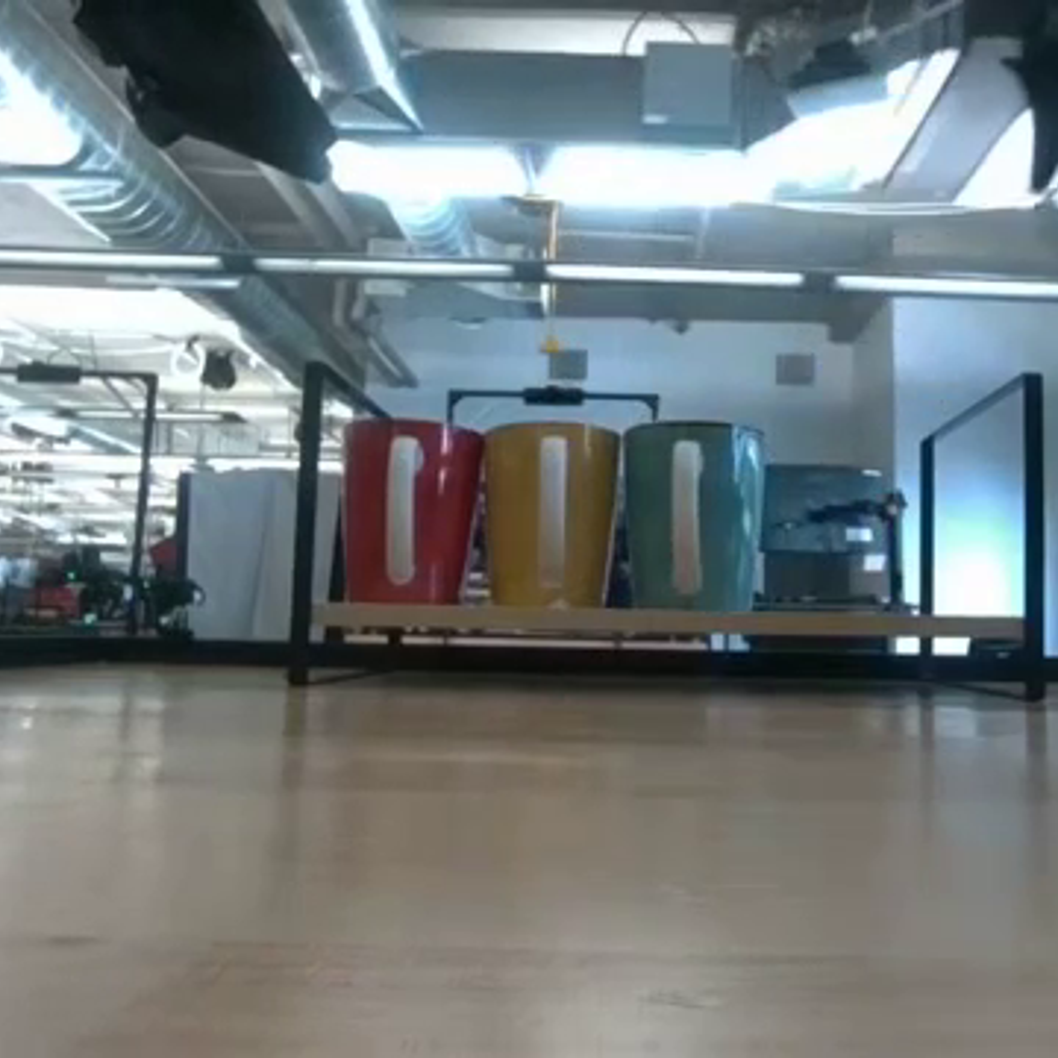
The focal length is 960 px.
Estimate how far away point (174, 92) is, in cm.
39.9
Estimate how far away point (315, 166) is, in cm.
40.9
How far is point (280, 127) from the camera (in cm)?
37.3
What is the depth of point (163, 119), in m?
0.410
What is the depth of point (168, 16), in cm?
34.9
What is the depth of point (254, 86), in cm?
36.6
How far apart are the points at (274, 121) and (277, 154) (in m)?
0.035
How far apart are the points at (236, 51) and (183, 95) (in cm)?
5.2
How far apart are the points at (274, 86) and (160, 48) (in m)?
0.040
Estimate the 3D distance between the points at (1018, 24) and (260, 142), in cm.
37.6
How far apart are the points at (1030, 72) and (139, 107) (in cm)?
46.7
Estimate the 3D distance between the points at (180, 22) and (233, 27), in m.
0.018
